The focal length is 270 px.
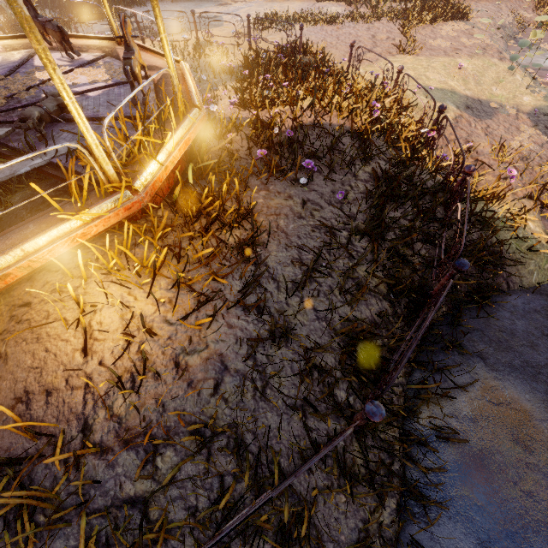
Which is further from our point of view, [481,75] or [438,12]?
[438,12]

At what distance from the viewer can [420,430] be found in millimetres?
3244

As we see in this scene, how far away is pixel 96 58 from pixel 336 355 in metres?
7.64

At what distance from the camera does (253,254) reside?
3.85 meters

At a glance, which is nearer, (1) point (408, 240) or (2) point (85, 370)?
(2) point (85, 370)

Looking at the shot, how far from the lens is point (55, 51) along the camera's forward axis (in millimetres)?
6109

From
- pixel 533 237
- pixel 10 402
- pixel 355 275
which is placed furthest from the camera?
pixel 533 237

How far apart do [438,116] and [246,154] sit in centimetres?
387

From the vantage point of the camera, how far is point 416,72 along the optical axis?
841 cm

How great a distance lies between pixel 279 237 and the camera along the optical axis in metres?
4.13

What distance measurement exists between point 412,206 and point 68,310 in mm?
4956

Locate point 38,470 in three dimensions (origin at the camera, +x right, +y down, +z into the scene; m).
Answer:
(-1.95, 1.63, 2.28)

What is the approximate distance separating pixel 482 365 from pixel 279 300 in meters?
3.05

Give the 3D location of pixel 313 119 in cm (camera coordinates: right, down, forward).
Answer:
(81, -315, 559)

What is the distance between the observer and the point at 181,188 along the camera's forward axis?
4426 mm

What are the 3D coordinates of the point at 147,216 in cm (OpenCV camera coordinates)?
(-185, -85, 402)

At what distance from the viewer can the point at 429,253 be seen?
429 centimetres

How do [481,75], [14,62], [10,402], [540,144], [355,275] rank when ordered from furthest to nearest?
[481,75], [540,144], [14,62], [355,275], [10,402]

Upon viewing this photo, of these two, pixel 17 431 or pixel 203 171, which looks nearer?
pixel 17 431

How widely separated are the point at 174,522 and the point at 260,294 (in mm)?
2173

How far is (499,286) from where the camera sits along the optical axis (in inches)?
165

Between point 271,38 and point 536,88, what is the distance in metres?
9.15

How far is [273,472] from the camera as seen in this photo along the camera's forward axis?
2.57 meters
